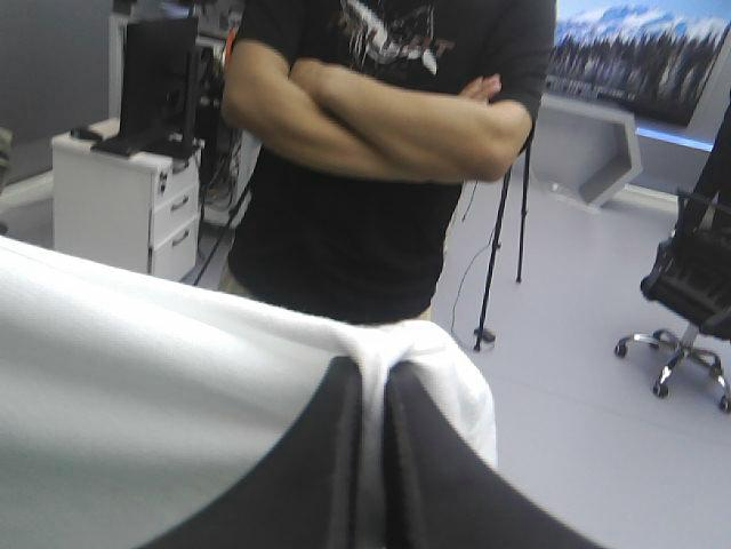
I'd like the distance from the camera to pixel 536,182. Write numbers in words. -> four hundred eighty-nine centimetres
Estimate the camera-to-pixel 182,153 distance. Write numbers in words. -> two hundred nineteen centimetres
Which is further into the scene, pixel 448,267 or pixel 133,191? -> pixel 448,267
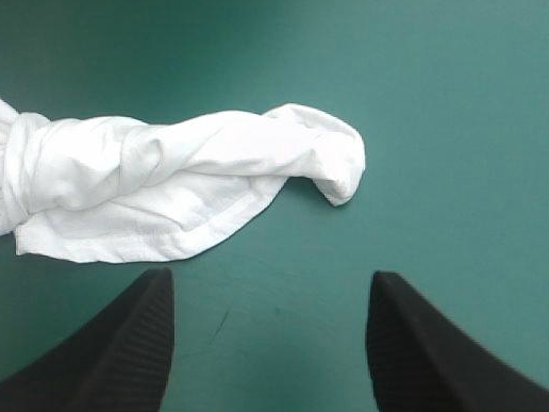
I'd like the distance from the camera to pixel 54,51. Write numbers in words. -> forty-four centimetres
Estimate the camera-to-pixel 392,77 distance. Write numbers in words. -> forty-three centimetres
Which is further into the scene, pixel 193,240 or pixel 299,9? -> pixel 299,9
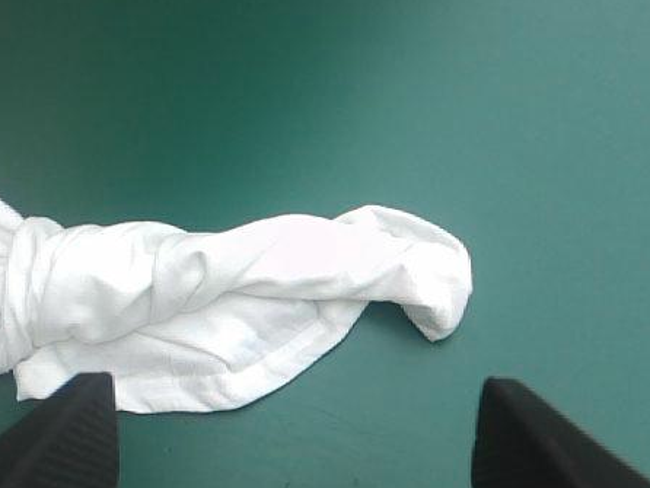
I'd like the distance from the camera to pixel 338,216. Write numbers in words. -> forty-four centimetres
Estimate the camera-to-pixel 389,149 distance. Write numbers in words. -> forty-six centimetres
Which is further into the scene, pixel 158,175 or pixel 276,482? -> pixel 158,175
